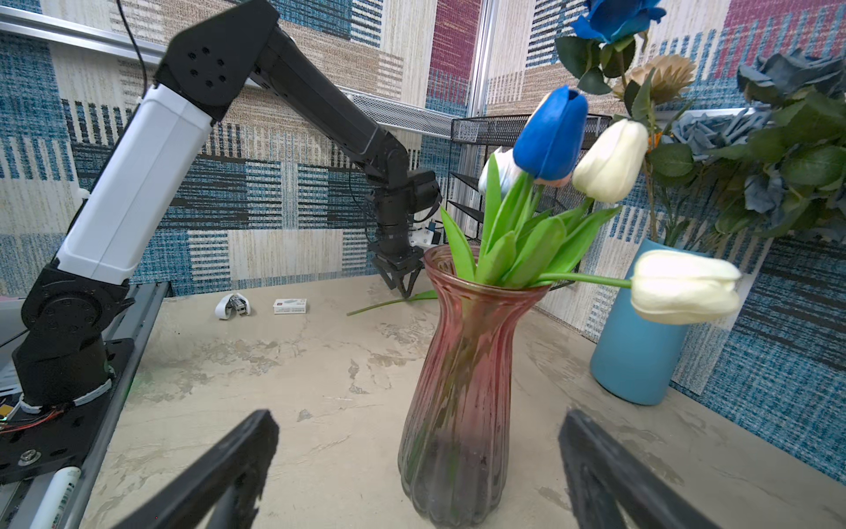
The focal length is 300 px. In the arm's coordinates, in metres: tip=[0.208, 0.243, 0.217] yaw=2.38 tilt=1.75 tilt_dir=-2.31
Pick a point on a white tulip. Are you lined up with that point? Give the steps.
White tulip: pixel (683, 285)
Spot straight below the gripper: below the image
Gap right in the image: about 0.127 m
Gap up in the image: about 0.059 m
Image right, in the arm's axes = (cos(yaw), sin(yaw)) = (cos(2.38), sin(2.38)) = (-0.724, 0.690)
Image up, in the arm's axes = (-sin(yaw), cos(yaw)) = (-0.690, -0.724)
Move = gap right * image right + gap up * image up = 0.127 * (-0.724, 0.690) + 0.059 * (-0.690, -0.724) = (-0.133, 0.045) m
New position = tip + move = (0.208, 0.243) + (-0.133, 0.045) = (0.075, 0.288) m
Distance to move = sqrt((-0.133)^2 + 0.045^2) = 0.140 m
Lined up (within 0.02 m)? 0.140 >= 0.02, so no
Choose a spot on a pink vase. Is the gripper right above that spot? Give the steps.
Pink vase: pixel (454, 447)
Spot straight below the gripper: below the image
Gap right in the image: about 0.047 m
Gap up in the image: about 0.118 m
Image right, in the arm's axes = (cos(yaw), sin(yaw)) = (cos(2.38), sin(2.38)) = (-0.724, 0.690)
Image up, in the arm's axes = (-sin(yaw), cos(yaw)) = (-0.690, -0.724)
Move = gap right * image right + gap up * image up = 0.047 * (-0.724, 0.690) + 0.118 * (-0.690, -0.724) = (-0.115, -0.053) m
New position = tip + move = (0.208, 0.243) + (-0.115, -0.053) = (0.093, 0.190) m
Distance to move = sqrt((-0.115)^2 + (-0.053)^2) = 0.127 m
Lined up (within 0.02 m)? 0.127 >= 0.02, so no
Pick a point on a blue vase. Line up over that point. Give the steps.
Blue vase: pixel (639, 348)
Spot straight below the gripper: below the image
Gap right in the image: about 0.324 m
Gap up in the image: about 0.286 m
Image right, in the arm's axes = (cos(yaw), sin(yaw)) = (cos(2.38), sin(2.38)) = (-0.724, 0.690)
Image up, in the arm's axes = (-sin(yaw), cos(yaw)) = (-0.690, -0.724)
Move = gap right * image right + gap up * image up = 0.324 * (-0.724, 0.690) + 0.286 * (-0.690, -0.724) = (-0.432, 0.016) m
New position = tip + move = (0.208, 0.243) + (-0.432, 0.016) = (-0.224, 0.259) m
Distance to move = sqrt((-0.432)^2 + 0.016^2) = 0.432 m
Lined up before moving (within 0.02 m)? 0.432 >= 0.02, so no
